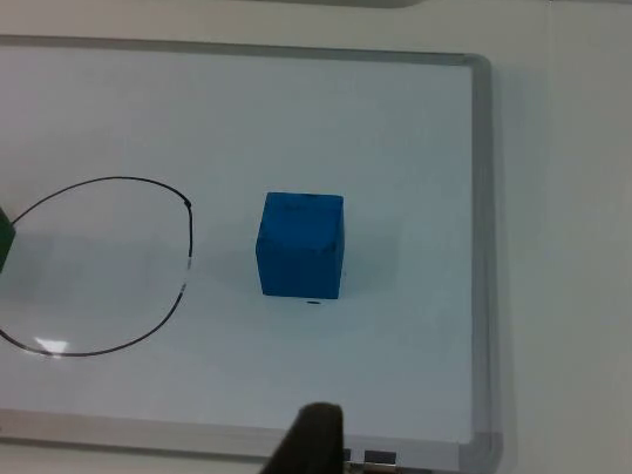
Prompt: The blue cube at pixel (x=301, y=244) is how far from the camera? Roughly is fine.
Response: It's about 43 centimetres away.

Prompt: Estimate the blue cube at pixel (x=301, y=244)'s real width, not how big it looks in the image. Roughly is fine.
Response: 5 centimetres or so.

